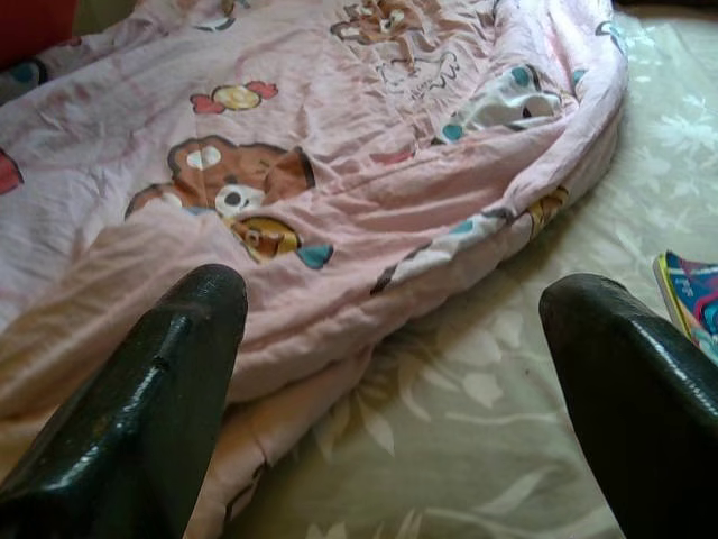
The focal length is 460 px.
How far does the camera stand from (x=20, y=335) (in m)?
0.280

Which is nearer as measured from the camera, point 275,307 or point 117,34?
point 275,307

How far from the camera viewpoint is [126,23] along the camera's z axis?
73.8 cm

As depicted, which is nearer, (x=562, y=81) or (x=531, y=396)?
(x=531, y=396)

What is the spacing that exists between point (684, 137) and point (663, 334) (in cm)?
67.9

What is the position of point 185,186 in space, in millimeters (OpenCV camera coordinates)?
(-196, -95, 504)

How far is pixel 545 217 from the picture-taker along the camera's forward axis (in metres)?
0.436

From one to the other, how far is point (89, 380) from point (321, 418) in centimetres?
28.9

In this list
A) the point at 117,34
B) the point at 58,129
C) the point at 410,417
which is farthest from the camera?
the point at 117,34

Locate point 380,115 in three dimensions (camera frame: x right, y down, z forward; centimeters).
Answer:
(2.9, -21.1, 60.7)

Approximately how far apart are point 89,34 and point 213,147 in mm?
443

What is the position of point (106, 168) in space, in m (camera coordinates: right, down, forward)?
(-0.298, -0.120, 0.522)

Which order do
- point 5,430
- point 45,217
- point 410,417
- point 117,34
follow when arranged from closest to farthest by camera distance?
point 5,430, point 410,417, point 45,217, point 117,34

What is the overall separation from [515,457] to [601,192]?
0.348 m

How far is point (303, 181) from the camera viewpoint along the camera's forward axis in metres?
0.507

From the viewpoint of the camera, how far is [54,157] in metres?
0.519

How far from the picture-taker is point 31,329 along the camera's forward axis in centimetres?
28.0

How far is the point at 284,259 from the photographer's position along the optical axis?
1.149ft

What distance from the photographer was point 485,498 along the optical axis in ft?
0.993

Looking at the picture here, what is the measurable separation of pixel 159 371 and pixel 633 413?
7.1 centimetres

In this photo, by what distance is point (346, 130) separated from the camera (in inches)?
22.65

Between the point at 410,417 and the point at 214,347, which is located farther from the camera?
the point at 410,417

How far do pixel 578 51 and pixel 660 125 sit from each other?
0.544 ft
